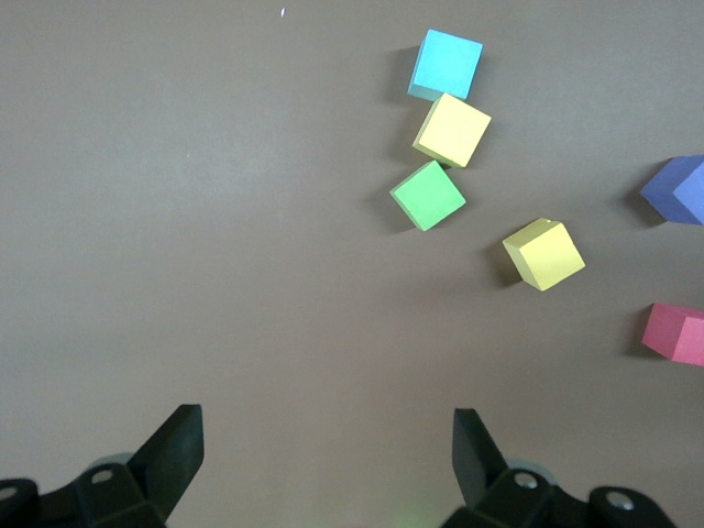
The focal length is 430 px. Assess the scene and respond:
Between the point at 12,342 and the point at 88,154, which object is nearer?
the point at 88,154

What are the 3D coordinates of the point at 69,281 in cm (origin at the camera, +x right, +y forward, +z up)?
(-38.7, 57.2, -1.7)

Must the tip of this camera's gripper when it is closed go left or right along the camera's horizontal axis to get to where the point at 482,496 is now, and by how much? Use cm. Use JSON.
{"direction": "right", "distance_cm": 4.3}

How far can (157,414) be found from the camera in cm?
61.1

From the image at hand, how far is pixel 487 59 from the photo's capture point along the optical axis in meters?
0.517

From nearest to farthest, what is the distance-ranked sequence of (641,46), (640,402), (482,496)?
(482,496), (641,46), (640,402)

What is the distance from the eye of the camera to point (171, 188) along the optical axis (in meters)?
0.548

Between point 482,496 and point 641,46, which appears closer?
point 482,496

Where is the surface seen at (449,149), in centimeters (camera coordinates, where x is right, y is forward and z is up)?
(10.5, 47.6, 13.4)

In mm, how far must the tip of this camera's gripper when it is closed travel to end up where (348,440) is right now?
490

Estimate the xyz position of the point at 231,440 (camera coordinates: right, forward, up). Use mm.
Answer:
(-181, 619, -250)

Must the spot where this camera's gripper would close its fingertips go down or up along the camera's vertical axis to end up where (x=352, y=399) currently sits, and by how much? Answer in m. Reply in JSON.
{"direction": "down", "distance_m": 0.124}

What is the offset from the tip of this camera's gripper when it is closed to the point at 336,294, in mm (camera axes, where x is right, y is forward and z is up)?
(-16, 410, 28)

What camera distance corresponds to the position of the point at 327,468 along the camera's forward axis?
2.055 feet

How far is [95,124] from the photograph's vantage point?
0.533 metres

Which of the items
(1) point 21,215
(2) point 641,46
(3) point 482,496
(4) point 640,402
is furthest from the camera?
(4) point 640,402

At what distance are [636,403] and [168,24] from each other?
80.1cm

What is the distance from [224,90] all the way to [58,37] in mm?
208

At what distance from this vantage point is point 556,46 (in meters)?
0.514

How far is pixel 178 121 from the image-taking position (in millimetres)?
532

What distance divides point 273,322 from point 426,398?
241 millimetres

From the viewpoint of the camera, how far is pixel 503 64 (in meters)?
0.518

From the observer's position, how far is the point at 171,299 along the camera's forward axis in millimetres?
577

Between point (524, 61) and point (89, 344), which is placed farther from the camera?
point (89, 344)

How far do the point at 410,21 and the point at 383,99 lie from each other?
9.5cm

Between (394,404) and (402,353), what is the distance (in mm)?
77

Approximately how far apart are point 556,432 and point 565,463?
0.177 feet
